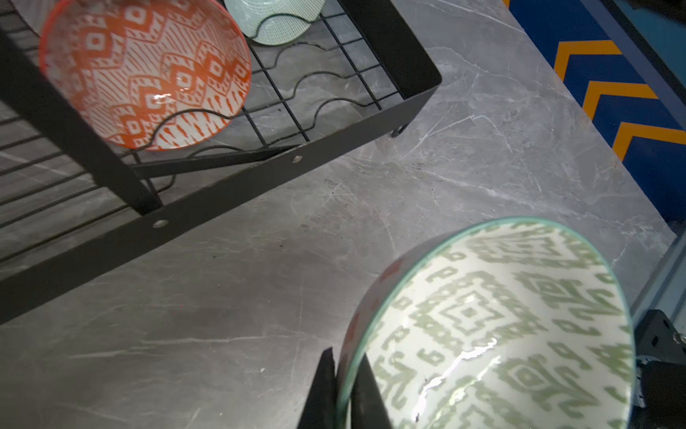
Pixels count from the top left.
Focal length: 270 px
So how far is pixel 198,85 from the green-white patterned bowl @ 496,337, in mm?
273 millimetres

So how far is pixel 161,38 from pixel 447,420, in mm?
291 millimetres

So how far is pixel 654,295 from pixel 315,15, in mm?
538 millimetres

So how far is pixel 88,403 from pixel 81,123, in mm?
185 millimetres

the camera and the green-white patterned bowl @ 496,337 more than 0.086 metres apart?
yes

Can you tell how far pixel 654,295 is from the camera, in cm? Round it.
35 centimetres

